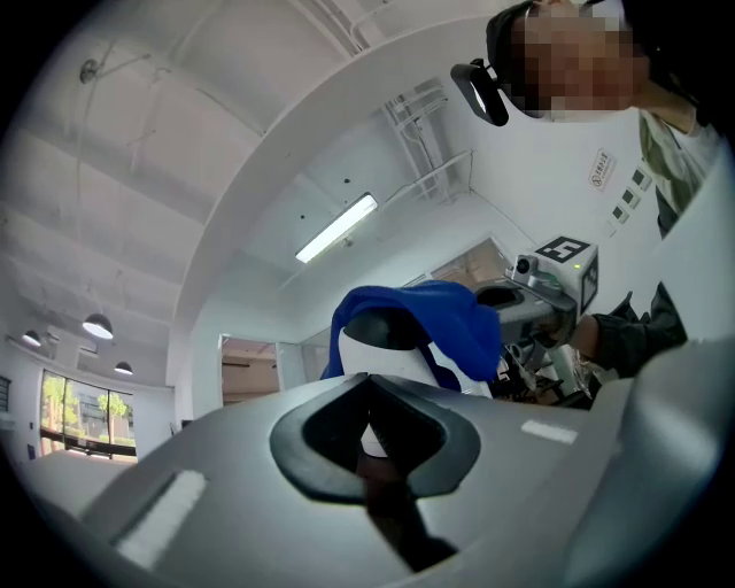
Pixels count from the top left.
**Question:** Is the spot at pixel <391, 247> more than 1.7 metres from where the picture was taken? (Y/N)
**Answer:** Y

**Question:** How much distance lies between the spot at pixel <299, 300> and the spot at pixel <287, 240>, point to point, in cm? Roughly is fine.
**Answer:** 126 centimetres

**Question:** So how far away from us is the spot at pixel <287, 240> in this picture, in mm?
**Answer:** 2656 millimetres

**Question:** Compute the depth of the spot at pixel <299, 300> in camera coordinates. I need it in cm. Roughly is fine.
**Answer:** 339 centimetres

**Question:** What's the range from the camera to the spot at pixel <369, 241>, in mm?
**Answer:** 2886 millimetres

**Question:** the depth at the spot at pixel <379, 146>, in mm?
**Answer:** 1788 millimetres

